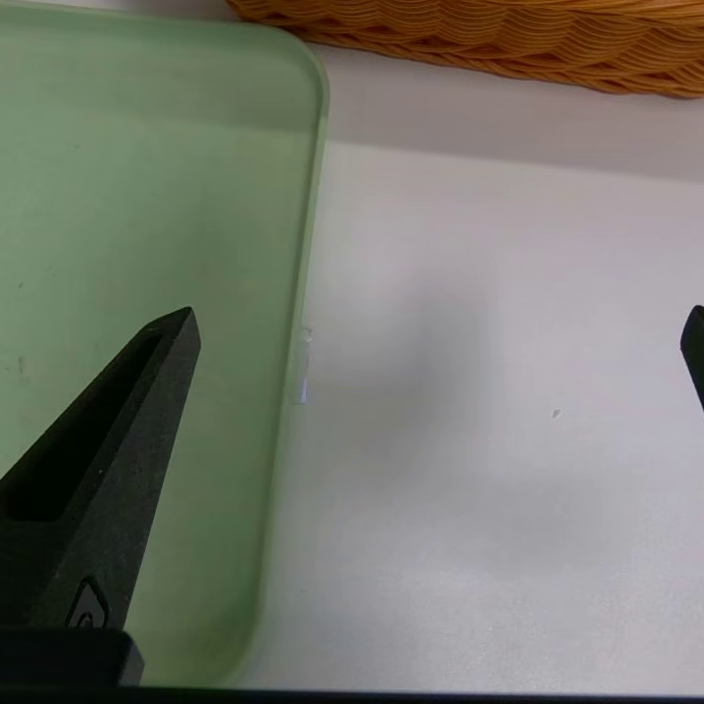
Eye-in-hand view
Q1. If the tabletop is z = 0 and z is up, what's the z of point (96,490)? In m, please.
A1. 0.170

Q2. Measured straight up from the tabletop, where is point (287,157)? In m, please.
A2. 0.000

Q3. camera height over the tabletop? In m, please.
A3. 0.249

